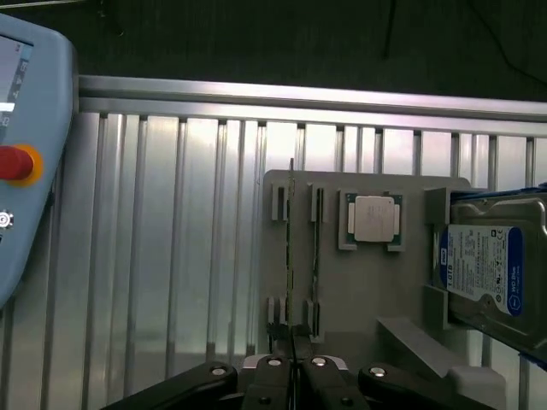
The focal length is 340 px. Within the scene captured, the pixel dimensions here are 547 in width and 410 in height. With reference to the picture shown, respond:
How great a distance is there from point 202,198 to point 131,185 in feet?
0.238

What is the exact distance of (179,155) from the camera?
33.8cm

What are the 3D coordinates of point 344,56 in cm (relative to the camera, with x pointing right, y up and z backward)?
(25.7, 54.9, -120.7)

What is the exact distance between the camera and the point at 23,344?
1.063 feet

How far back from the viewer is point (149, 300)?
1.084ft

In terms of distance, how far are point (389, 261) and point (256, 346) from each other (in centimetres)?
15.5

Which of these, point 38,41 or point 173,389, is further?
point 38,41

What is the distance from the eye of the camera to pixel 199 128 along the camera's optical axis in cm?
33.8

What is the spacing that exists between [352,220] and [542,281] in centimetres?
15.1

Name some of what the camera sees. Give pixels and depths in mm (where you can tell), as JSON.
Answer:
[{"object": "square silver processor", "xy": [372, 218], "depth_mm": 318}, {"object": "grey holder tray", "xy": [402, 334], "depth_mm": 290}, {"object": "ribbed aluminium table", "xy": [171, 255], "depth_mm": 333}, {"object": "hard drive", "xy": [491, 270], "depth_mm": 242}, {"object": "teach pendant", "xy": [30, 154], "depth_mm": 291}, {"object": "ram", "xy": [290, 255]}]

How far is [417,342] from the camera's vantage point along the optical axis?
10.66 inches

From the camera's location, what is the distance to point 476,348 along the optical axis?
1.114 feet

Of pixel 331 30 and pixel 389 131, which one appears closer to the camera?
pixel 389 131

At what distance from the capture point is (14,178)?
10.99 inches

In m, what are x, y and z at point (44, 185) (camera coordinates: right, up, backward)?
(-0.202, 0.020, -0.294)

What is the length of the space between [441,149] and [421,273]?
129 millimetres

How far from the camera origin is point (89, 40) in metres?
1.172

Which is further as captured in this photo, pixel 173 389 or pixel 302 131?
pixel 302 131
